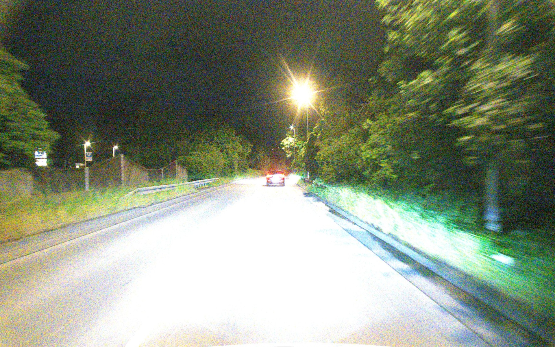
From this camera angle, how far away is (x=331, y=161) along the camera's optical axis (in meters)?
18.7

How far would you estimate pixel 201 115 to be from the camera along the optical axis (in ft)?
216

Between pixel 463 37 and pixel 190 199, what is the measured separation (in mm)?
19450

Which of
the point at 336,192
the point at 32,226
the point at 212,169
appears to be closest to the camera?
the point at 32,226

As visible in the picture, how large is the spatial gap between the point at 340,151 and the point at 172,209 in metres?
7.24

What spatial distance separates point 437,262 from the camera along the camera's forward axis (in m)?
7.41

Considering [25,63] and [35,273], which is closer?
[35,273]

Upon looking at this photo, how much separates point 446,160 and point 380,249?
216cm

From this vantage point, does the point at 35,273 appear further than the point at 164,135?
No

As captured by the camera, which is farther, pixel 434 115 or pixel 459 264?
pixel 434 115

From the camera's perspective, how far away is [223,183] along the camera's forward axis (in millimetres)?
47085

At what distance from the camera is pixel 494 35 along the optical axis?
6.81m

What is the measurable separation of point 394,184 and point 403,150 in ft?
14.7

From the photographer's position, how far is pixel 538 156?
196 inches

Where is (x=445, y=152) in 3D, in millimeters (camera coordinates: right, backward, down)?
(2770, -7886, -292)

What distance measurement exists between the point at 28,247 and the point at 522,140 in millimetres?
9041

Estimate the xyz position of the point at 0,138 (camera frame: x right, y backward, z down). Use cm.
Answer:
(-729, -1209, -79)

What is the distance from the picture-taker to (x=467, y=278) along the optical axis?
615 cm

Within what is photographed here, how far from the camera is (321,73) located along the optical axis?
37.4 meters

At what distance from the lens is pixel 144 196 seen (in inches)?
751

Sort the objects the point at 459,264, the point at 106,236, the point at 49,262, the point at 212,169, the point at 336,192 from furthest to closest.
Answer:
1. the point at 212,169
2. the point at 336,192
3. the point at 106,236
4. the point at 49,262
5. the point at 459,264

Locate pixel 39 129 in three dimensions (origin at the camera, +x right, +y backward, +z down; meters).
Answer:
(-6.68, -12.84, -1.09)

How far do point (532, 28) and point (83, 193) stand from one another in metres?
14.7
